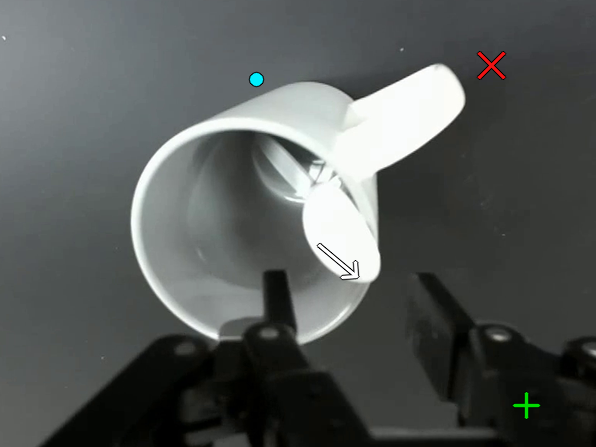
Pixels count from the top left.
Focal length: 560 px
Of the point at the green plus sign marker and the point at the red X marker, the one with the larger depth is the point at the red X marker.
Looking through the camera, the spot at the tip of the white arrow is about 18.6 cm away.
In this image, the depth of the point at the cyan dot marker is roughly 29.6 cm.
